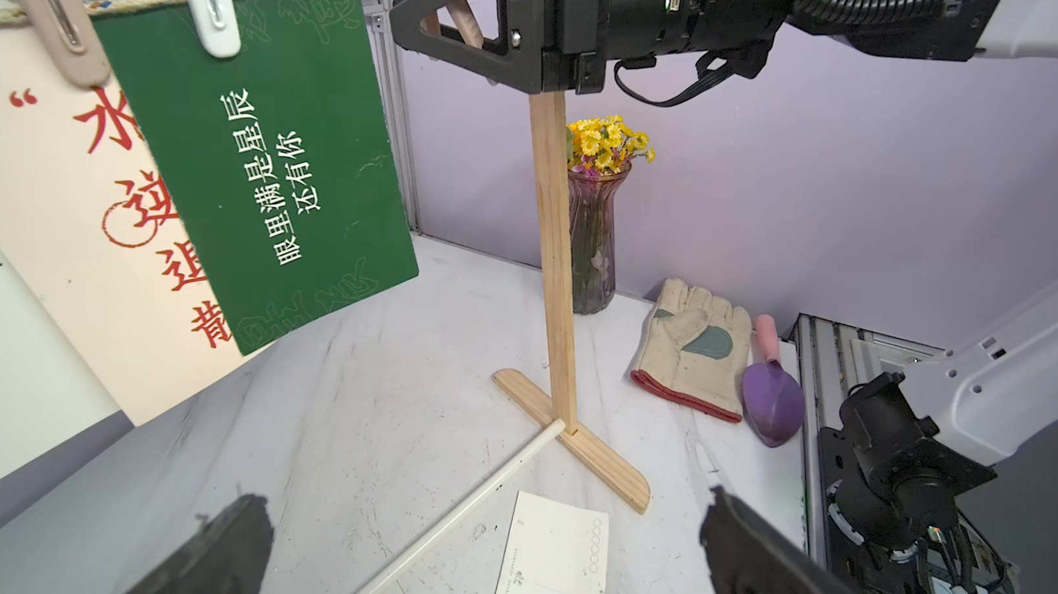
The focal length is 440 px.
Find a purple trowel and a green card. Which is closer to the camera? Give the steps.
Purple trowel: at (771, 389), depth ≈ 53.1 cm
Green card: at (262, 126), depth ≈ 20.2 cm
Comparison: 20.2 < 53.1
Answer: green card
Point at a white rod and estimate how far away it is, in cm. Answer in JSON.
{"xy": [414, 552], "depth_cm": 41.1}
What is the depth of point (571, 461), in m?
0.485
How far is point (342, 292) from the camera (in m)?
0.255
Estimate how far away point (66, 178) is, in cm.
16.0
